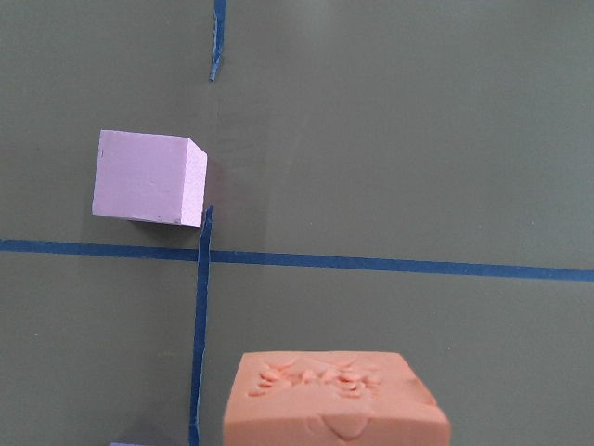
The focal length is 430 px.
The nearer to the camera, of the spot at column 288, row 386 and the spot at column 225, row 204, is the spot at column 288, row 386.
The distance from the spot at column 517, row 224 to the spot at column 126, row 115 is 33.3 centimeters.
Straight-line distance, the spot at column 494, row 214 to the spot at column 225, row 204: 22.1 centimeters.
From the lens, the spot at column 81, row 379 is about 34.6 centimeters away.
The camera is separated from the spot at column 352, row 173 by 35.5 centimeters.
From where the picture was taken, the spot at column 494, row 214 is about 35.4 centimeters away.
Along the camera's viewing axis, the spot at column 517, row 224 is 35.3 centimeters out.
